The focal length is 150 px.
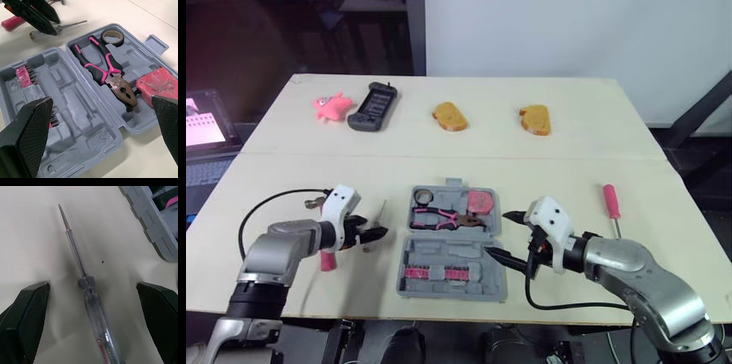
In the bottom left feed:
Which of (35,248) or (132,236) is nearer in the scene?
(35,248)

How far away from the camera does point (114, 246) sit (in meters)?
0.119

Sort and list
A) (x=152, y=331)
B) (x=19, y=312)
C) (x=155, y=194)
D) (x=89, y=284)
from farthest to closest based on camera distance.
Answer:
(x=155, y=194) → (x=89, y=284) → (x=152, y=331) → (x=19, y=312)

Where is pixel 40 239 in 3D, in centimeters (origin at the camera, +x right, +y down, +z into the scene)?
(-3.5, -2.6, 10.4)

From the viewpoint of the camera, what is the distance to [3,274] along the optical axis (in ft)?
0.303

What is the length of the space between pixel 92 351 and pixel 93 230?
89mm

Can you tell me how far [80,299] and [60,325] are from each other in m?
0.022

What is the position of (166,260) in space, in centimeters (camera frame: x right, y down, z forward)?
(6.6, -1.3, 12.9)

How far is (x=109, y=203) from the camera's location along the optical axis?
0.127 m

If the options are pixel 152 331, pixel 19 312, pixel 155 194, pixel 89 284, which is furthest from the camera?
pixel 155 194

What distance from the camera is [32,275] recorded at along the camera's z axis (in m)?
0.097

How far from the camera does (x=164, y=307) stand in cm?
7.1

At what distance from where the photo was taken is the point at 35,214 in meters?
0.107

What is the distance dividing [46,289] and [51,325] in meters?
0.023

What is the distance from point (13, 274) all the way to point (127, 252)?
3.48 inches

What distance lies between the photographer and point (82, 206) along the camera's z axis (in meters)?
0.119

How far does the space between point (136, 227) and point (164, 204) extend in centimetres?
2.6

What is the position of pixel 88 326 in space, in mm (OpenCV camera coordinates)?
(-1, 35, 99)

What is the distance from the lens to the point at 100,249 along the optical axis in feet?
0.378

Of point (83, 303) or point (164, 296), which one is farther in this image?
point (83, 303)

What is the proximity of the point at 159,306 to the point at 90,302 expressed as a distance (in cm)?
4.3

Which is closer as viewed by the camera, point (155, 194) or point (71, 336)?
point (71, 336)

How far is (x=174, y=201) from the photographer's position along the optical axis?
0.393ft
